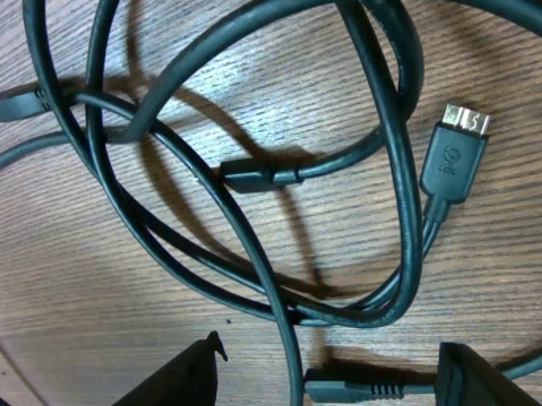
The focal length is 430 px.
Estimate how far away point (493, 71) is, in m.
0.116
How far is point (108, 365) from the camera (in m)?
0.237
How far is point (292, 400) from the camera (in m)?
0.178
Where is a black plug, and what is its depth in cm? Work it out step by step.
Position in the image: (459, 139)
Edge pixels: (432, 220), (469, 110)
Span in the image = √((469 - 432)² + (220 - 110)²) = 116 px
Physical span ≈ 3.4 cm
Distance = focal length · physical span / span in the image = 430 · 3.4 / 116 = 12.6 cm
